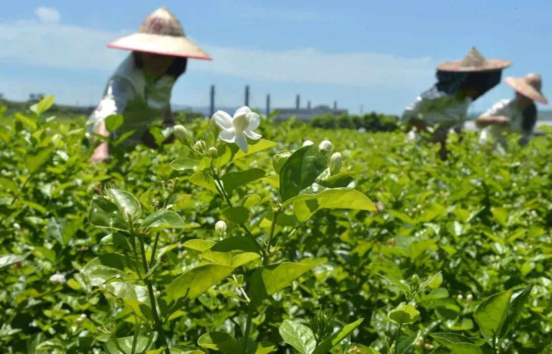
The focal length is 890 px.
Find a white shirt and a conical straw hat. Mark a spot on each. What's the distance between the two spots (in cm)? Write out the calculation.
White shirt: at (133, 99), depth ≈ 351.8 cm
Conical straw hat: at (161, 37), depth ≈ 358.9 cm
Difference across the image ≈ 27.6 cm
Depth difference = 358.9 - 351.8 = 7.1 cm
Distance = √(difference across the image² + depth difference²) = √(27.6² + 7.1²) = 28.5 cm
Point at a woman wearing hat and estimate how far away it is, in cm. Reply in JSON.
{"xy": [144, 78], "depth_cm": 362.0}
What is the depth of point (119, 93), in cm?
342.4
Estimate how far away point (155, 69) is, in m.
3.646
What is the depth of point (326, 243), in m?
2.445
